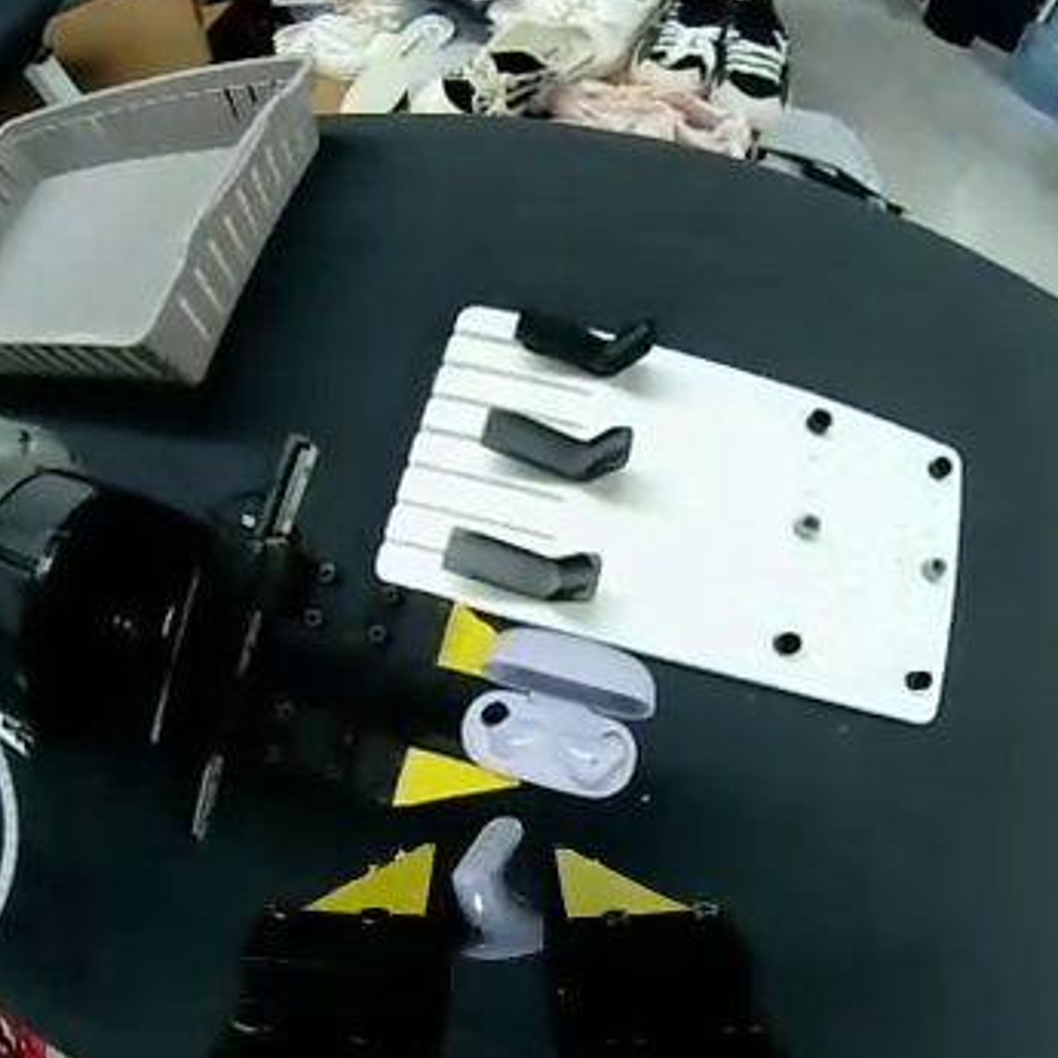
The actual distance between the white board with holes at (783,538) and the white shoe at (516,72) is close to 0.648 meters.
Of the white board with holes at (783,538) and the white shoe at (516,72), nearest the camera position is the white board with holes.
